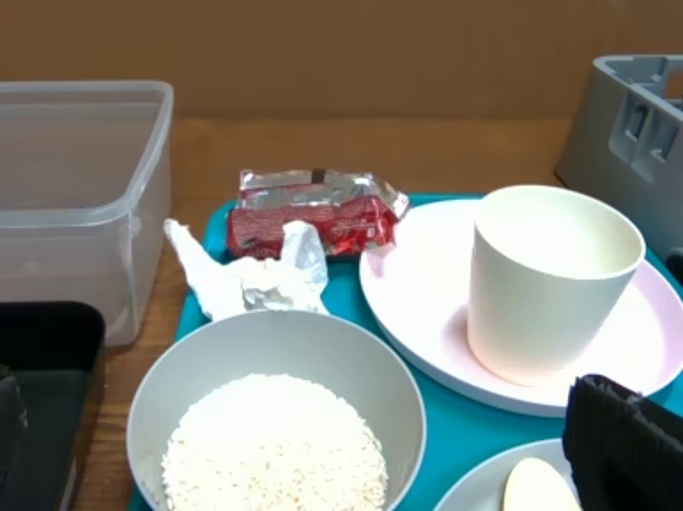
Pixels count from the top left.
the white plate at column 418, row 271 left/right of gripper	Right.
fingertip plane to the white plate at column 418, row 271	24.4 centimeters.
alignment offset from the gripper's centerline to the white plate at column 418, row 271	Right: 8.0 centimeters, down: 13.8 centimeters.
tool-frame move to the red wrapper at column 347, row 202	Right: 3.4 centimeters, down: 9.5 centimeters, forward: 25.9 centimeters.
